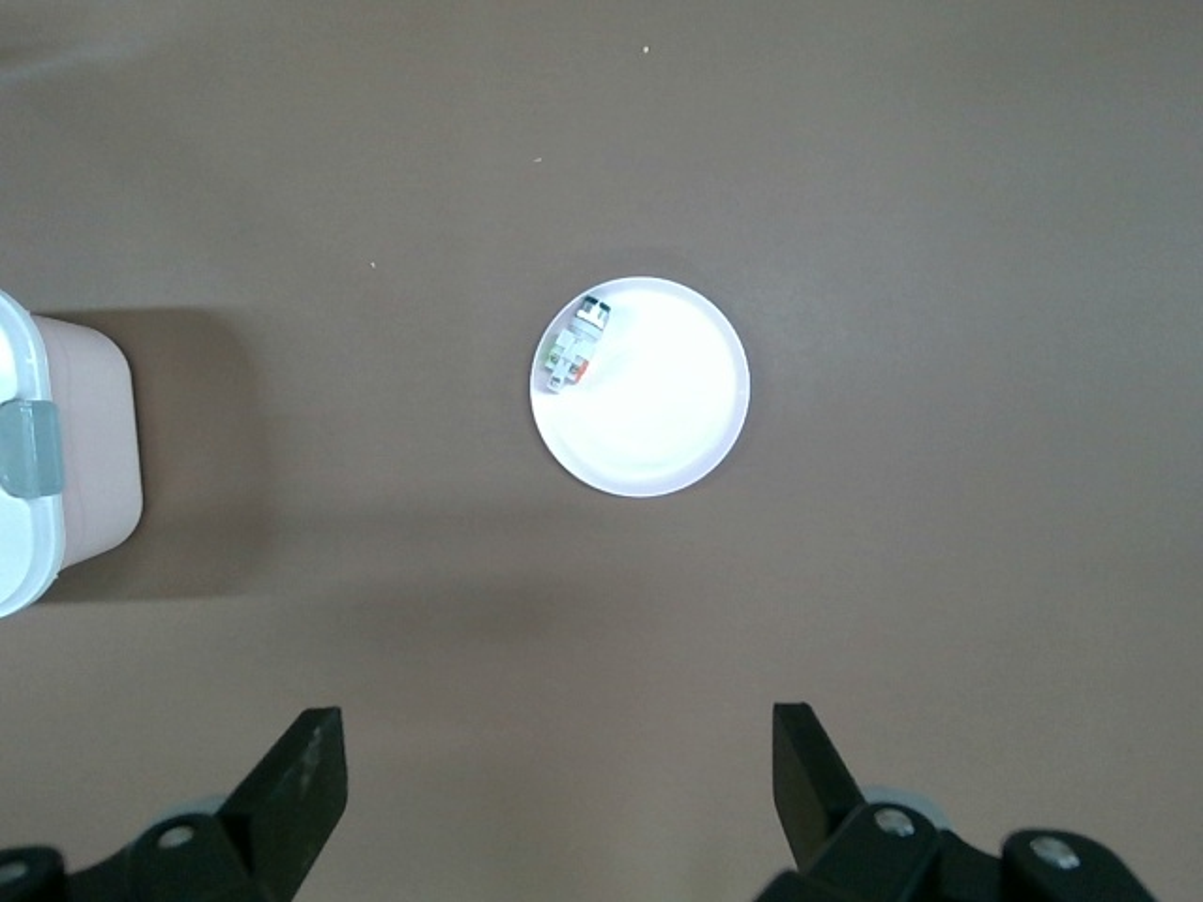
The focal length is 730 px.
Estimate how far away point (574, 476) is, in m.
0.637
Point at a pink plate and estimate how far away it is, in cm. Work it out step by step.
Pixel: (656, 423)
Edge pixels: (640, 277), (640, 497)
Span in the image = 497 - 277 = 220 px
Physical span ≈ 18.6 cm
Depth = focal length * physical span / span in the image = 730 * 18.6 / 220 = 61.7 cm
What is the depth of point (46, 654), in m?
0.659
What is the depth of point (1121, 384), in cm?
62.0
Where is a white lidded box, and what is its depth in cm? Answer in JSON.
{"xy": [57, 472], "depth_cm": 49.6}
